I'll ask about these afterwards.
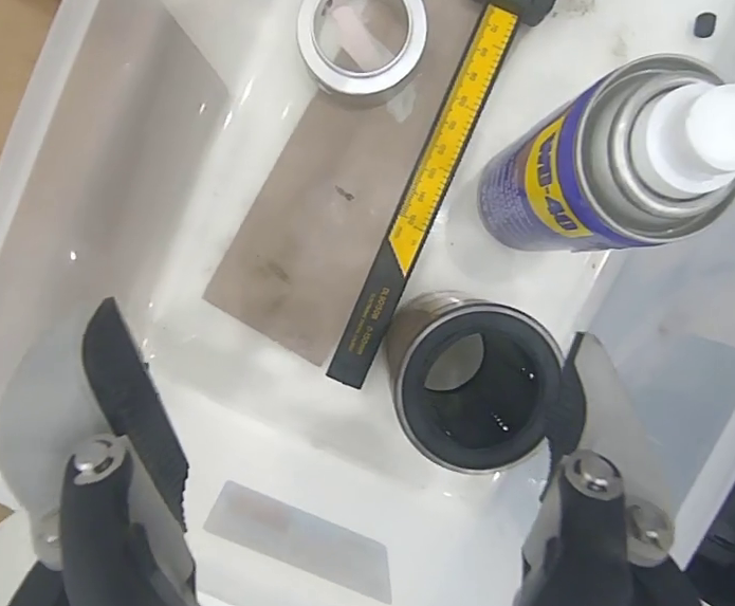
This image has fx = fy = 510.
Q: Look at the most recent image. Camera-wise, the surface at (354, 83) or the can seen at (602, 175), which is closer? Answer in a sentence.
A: Comparing how far the surface at (354, 83) and the can seen at (602, 175) are from the camera, the nearer is the can seen at (602, 175).
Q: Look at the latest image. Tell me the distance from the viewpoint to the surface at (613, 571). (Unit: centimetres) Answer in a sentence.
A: The surface at (613, 571) appears at a camera distance of 7 centimeters.
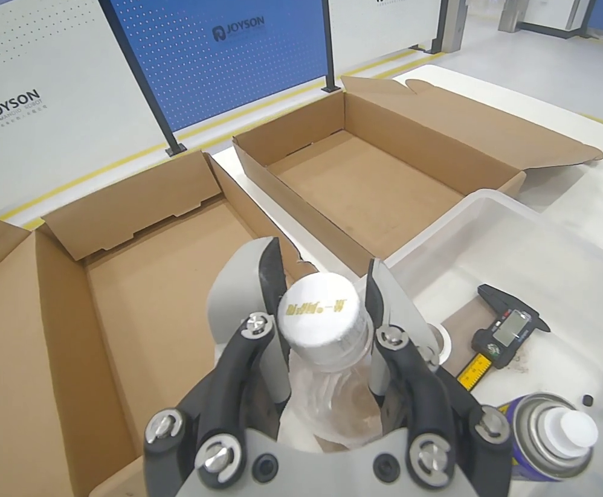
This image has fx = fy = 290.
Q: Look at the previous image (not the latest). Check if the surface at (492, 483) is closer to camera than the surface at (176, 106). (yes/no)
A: no
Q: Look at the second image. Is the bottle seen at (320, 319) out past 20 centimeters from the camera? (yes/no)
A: no
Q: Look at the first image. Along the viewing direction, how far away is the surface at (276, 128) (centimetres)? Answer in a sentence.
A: The surface at (276, 128) lies at roughly 21 centimeters from the camera.
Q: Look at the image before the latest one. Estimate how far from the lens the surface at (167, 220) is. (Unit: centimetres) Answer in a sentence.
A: By my estimate, the surface at (167, 220) is 20 centimeters from the camera.
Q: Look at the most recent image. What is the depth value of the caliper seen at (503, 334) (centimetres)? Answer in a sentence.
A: Relative to the camera, the caliper seen at (503, 334) sits at a depth of 24 centimeters.
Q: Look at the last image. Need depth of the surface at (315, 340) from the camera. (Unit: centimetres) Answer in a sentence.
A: The camera sees the surface at (315, 340) at a depth of 11 centimeters.
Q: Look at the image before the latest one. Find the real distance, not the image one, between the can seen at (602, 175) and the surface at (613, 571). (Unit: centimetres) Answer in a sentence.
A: A string stretched from the can seen at (602, 175) to the surface at (613, 571) would measure 8 centimeters.
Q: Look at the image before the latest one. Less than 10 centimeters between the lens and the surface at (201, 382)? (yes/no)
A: no
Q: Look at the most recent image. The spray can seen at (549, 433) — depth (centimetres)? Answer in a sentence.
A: From where the picture was taken, the spray can seen at (549, 433) is about 12 centimeters away.
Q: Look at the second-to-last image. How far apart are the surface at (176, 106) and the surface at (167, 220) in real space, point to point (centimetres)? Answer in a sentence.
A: The real-world distance between the surface at (176, 106) and the surface at (167, 220) is approximately 5 centimeters.
